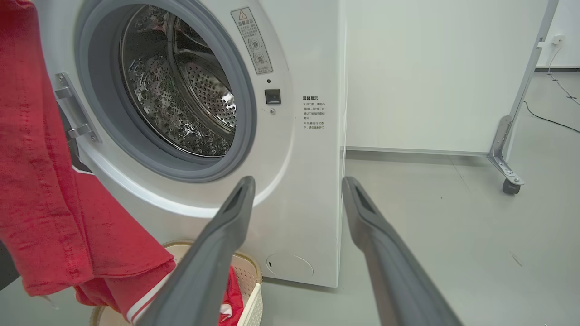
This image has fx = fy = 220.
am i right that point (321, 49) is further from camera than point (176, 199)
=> no
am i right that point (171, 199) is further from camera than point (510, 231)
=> no
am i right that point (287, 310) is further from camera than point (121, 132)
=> yes
